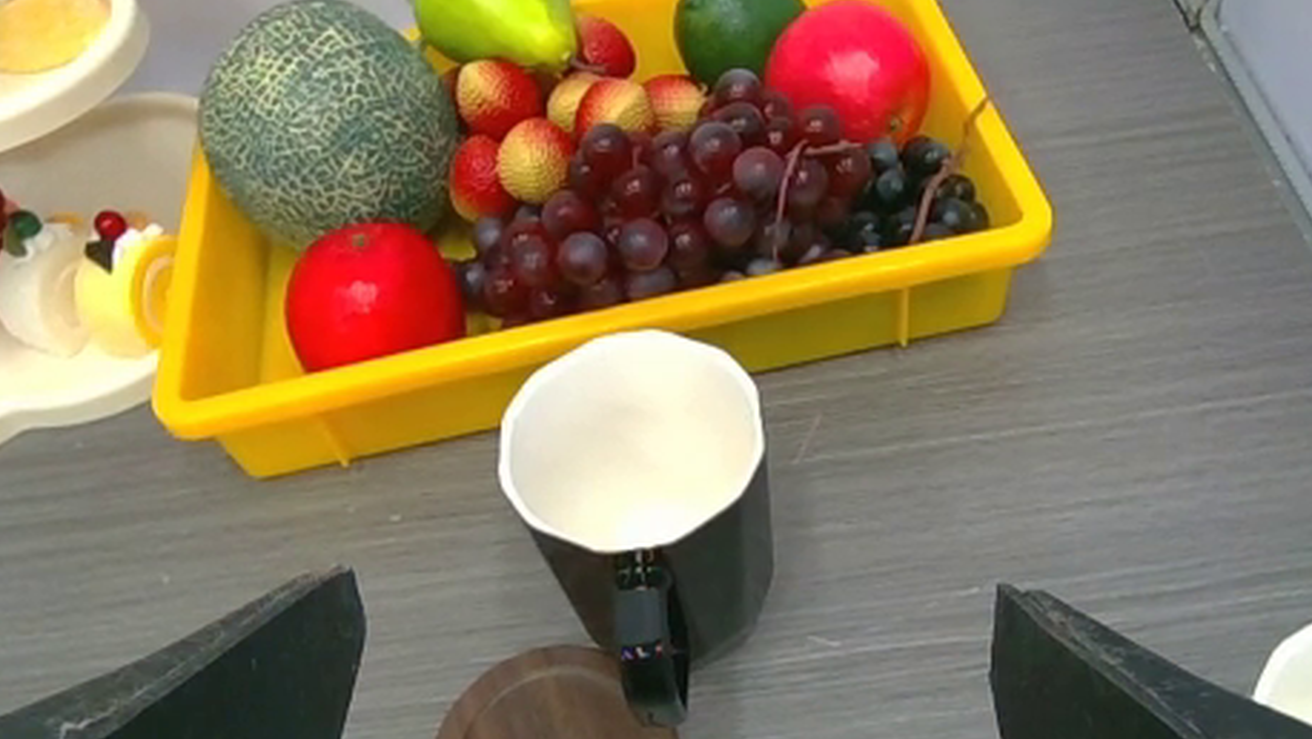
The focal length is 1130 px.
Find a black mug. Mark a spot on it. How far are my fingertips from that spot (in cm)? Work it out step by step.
Where the fingertips would meet: at (667, 610), depth ≈ 14.9 cm
Black mug: at (631, 439), depth ≈ 37.2 cm
Ahead = object depth − fingertip depth = 37.2 − 14.9 = 22.3 cm
Right of the fingertips ≈ -1.6 cm
Down from the fingertips ≈ -2.9 cm
Distance = √(ahead² + right² + down²) = √(22.3² + (-1.6)² + (-2.9)²) = 22.5 cm
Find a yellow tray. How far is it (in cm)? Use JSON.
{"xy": [216, 376], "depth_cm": 48.8}
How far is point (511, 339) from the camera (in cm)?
44.3
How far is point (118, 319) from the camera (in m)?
0.528
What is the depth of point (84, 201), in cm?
60.9
